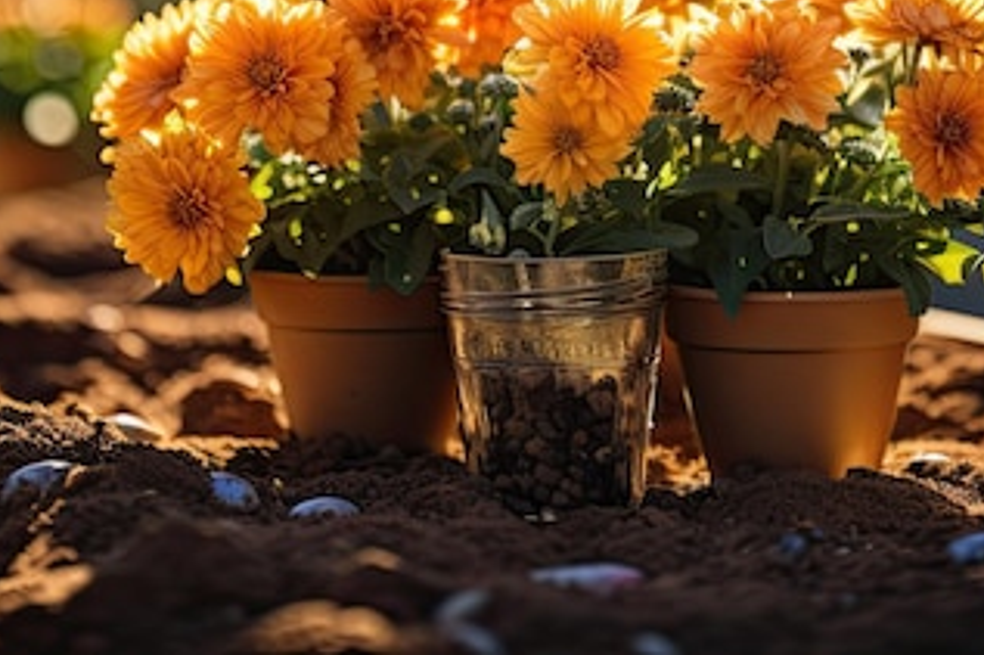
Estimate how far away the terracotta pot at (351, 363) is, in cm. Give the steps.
Endpoints: (270, 361), (452, 361)
Actual size ~ 20.0 cm
Size in the image = 452 - 270 = 182 px
Focal length ~ 2370 px
Distance from the camera = focal length * actual size / size in the image = 2370 * 20.0 / 182 = 260.4 cm
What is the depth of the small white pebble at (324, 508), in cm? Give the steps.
Endpoints: (289, 514), (358, 505)
Actual size ~ 6.4 cm
Size in the image = sqrt((358 - 289)**2 + (514 - 505)**2) = 70 px
Distance from the camera = focal length * actual size / size in the image = 2370 * 6.4 / 70 = 216.7 cm
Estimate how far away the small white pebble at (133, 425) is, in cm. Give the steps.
Endpoints: (108, 415), (160, 441)
Actual size ~ 6.4 cm
Size in the image = sqrt((160 - 108)**2 + (441 - 415)**2) = 58 px
Distance from the camera = focal length * actual size / size in the image = 2370 * 6.4 / 58 = 261.5 cm
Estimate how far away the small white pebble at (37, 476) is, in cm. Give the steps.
Endpoints: (4, 482), (70, 474)
Actual size ~ 6.2 cm
Size in the image = sqrt((70 - 4)**2 + (482 - 474)**2) = 66 px
Distance from the camera = focal length * actual size / size in the image = 2370 * 6.2 / 66 = 222.6 cm
